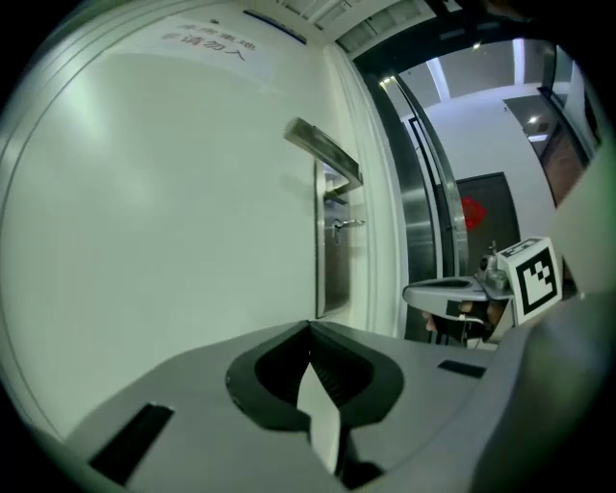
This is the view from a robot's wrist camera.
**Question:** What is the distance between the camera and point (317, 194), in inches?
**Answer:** Point (317, 194) sits about 8.2 inches away.

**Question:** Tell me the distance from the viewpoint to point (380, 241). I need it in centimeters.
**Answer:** Maybe 25.3 centimeters.

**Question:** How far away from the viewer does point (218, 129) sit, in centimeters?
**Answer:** About 12.3 centimeters.

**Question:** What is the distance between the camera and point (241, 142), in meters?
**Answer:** Its depth is about 0.142 meters.

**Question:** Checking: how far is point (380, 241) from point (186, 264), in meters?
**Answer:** Estimated: 0.289 meters.

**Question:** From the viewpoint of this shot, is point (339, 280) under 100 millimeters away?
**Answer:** No.

